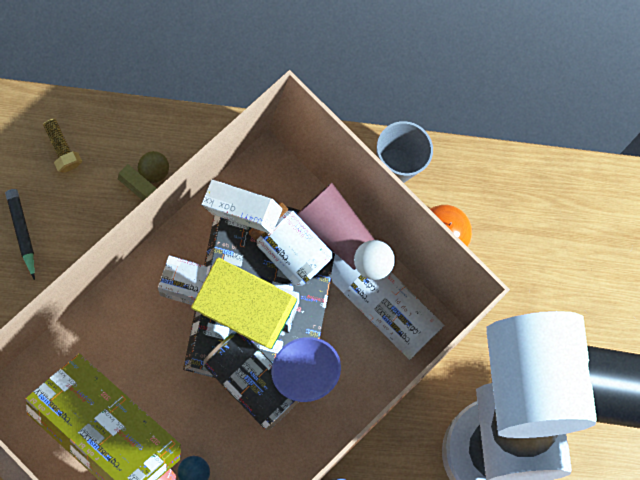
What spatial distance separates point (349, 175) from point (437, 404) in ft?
1.096

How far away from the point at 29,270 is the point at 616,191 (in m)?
0.832

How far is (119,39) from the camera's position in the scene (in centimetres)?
333.9

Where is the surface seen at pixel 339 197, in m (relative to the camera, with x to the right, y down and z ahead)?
(0.026, -0.056, 2.720)

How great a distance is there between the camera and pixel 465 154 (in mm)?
2919

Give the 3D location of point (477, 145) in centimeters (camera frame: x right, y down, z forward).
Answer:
(22.2, -13.3, 292.5)

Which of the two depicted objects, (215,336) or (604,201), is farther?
(604,201)

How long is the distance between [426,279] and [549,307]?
7.20 inches

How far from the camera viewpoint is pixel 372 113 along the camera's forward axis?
358.0cm

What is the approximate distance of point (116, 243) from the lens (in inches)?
104.60

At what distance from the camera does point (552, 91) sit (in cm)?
341.6

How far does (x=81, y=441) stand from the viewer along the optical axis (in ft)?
8.262

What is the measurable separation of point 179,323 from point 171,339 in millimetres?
25

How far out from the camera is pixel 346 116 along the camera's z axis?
3604mm

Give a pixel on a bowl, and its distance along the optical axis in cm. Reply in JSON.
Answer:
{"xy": [306, 369], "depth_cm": 263.2}

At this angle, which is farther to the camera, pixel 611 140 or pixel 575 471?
pixel 611 140

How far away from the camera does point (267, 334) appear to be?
2.599 meters

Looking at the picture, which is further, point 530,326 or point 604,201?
point 604,201
